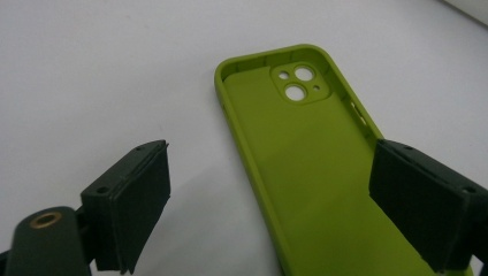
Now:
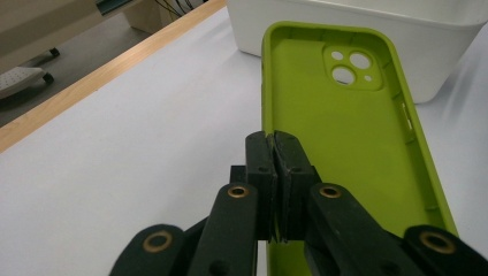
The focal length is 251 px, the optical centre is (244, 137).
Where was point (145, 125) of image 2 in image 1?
[225, 28]
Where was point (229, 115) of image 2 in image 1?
[366, 55]
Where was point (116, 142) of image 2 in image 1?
[175, 39]
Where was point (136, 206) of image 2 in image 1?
[208, 162]
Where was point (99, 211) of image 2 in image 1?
hidden
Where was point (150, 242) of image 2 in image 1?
on the gripper
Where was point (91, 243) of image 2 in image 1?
hidden
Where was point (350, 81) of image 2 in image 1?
moved
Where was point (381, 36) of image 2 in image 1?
moved
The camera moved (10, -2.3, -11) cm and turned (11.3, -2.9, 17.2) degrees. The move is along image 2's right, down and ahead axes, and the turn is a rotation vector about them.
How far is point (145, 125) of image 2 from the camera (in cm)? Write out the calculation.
In image 1: (225, 28)
Lens distortion: small
Corrected for the turn = (225, 28) rotated by (-11.3, 2.9, -17.2) degrees = (216, 90)
Shift in x = 216 - 145 = 71 px
Pixels from centre = 216 - 244 = -28 px
Depth = (focal length · move right - pixels from centre · move ahead) / shift = (251 · 10 - (-28) · (-11)) / 71 = (2510 - 308) / 71 = 2202 / 71 = 31.0 cm
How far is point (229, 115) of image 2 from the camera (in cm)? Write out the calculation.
In image 1: (366, 55)
Lens distortion: small
Corrected for the turn = (366, 55) rotated by (-11.3, 2.9, -17.2) degrees = (353, 73)
Shift in x = 353 - 229 = 124 px
Pixels from centre = 353 - 244 = 109 px
Depth = (focal length · move right - pixels from centre · move ahead) / shift = (251 · 10 - 109 · (-11)) / 124 = (2510 - (-1199)) / 124 = 3709 / 124 = 29.9 cm
